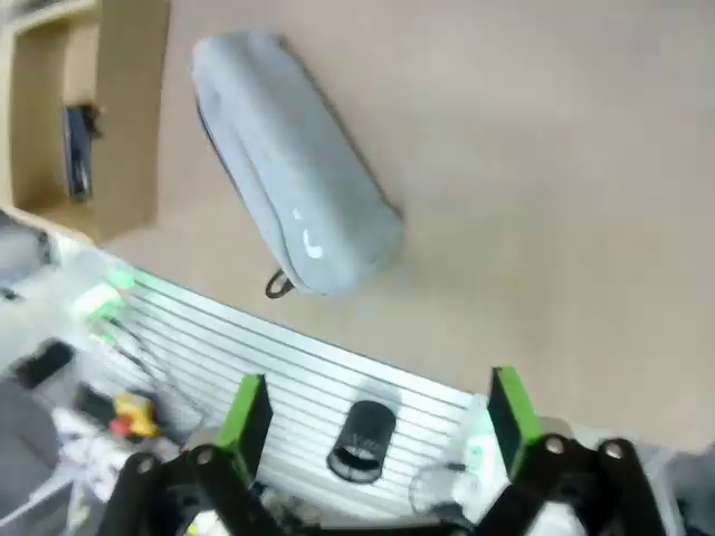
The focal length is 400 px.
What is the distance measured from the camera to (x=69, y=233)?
0.318 meters

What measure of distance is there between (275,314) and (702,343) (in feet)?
1.398

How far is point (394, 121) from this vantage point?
0.291 m

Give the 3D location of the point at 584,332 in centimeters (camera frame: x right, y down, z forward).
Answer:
(19.9, 4.9, 31.0)

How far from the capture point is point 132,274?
0.612 m

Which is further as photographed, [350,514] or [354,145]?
[350,514]

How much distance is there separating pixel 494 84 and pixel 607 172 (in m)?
0.109

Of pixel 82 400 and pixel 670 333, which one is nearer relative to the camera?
pixel 670 333

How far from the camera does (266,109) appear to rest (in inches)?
9.37

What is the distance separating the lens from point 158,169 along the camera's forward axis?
0.365 metres

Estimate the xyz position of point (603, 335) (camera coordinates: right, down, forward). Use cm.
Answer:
(21.8, 5.3, 30.6)

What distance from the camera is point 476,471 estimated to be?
49.8 cm

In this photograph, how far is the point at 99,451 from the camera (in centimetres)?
70.1

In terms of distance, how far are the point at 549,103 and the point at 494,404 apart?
0.230 m

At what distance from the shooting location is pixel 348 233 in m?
0.251

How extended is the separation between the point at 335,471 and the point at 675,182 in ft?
1.733

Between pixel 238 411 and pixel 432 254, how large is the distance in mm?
233

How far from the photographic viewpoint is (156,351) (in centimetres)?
66.5

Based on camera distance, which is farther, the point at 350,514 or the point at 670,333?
the point at 350,514

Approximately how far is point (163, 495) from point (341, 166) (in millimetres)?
231

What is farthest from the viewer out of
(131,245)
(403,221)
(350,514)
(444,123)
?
(350,514)

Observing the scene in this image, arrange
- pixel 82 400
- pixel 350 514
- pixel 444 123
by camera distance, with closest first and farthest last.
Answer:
1. pixel 444 123
2. pixel 350 514
3. pixel 82 400

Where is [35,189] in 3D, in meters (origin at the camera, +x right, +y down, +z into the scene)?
(-0.392, -0.105, 0.367)
